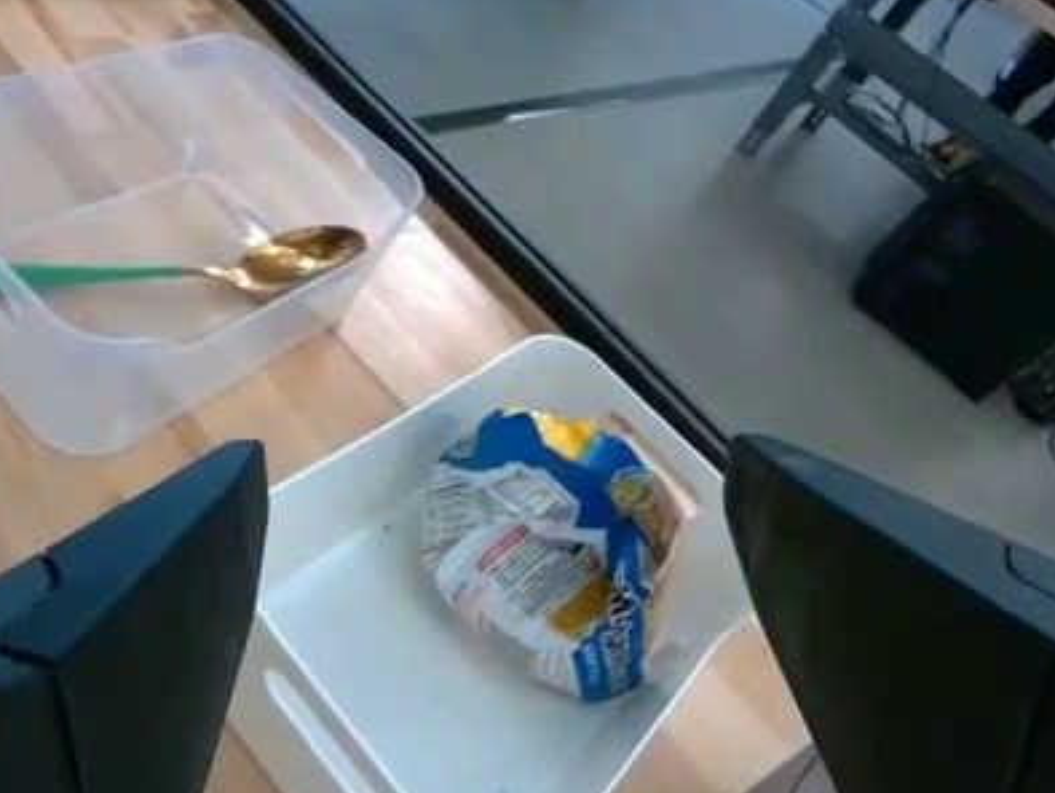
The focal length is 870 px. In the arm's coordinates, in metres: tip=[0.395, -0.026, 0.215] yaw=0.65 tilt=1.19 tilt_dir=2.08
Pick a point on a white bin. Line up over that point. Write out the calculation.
White bin: at (389, 585)
Where the gripper would land: below the picture
Error right in the picture ~ 0.047 m
Error up in the picture ~ 0.121 m
Picture right, in the arm's axes = (cos(yaw), sin(yaw)) = (cos(0.65), sin(0.65)) = (0.796, 0.605)
Picture up, in the arm's axes = (-sin(yaw), cos(yaw)) = (-0.605, 0.796)
Move = error right * picture right + error up * picture up = 0.047 * (0.796, 0.605) + 0.121 * (-0.605, 0.796) = (-0.036, 0.125) m
Goal = tip + move = (0.395, -0.026) + (-0.036, 0.125) = (0.359, 0.099) m
Length of the move = sqrt((-0.036)**2 + 0.125**2) = 0.130 m
Lined up before moving (within 0.02 m)? 0.130 >= 0.02, so no
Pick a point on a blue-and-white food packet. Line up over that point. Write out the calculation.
Blue-and-white food packet: at (544, 542)
Where the gripper would land: below the picture
Error right in the picture ~ 0.086 m
Error up in the picture ~ 0.109 m
Picture right, in the arm's axes = (cos(yaw), sin(yaw)) = (cos(0.65), sin(0.65)) = (0.796, 0.605)
Picture up, in the arm's axes = (-sin(yaw), cos(yaw)) = (-0.605, 0.796)
Move = error right * picture right + error up * picture up = 0.086 * (0.796, 0.605) + 0.109 * (-0.605, 0.796) = (0.003, 0.139) m
Goal = tip + move = (0.395, -0.026) + (0.003, 0.139) = (0.398, 0.113) m
Length of the move = sqrt(0.003**2 + 0.139**2) = 0.139 m
Lined up before moving (within 0.02 m)? 0.139 >= 0.02, so no
